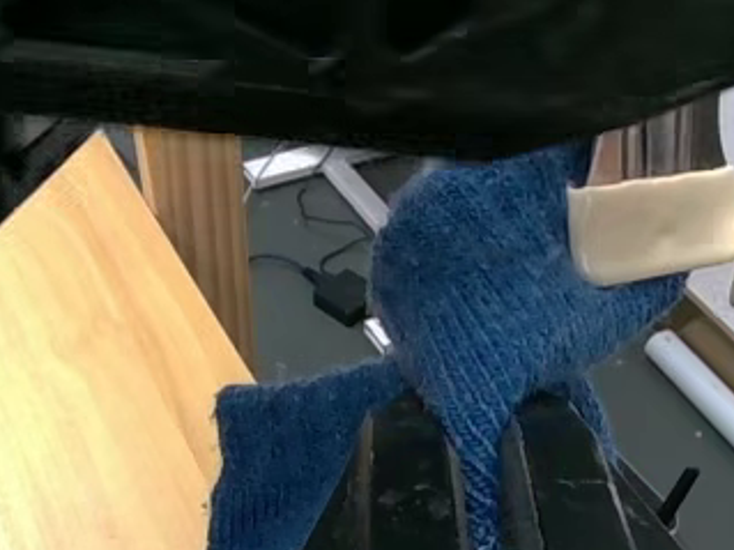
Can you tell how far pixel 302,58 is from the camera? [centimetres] That's 7.4 cm.
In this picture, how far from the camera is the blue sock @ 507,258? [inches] About 3.5 in from the camera.
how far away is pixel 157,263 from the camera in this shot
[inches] Approximately 16.5 in.
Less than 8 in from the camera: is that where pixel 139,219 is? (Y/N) N.
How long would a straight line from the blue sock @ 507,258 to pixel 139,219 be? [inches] I get 14.8 in.
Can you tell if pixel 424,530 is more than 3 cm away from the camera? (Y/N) Y.
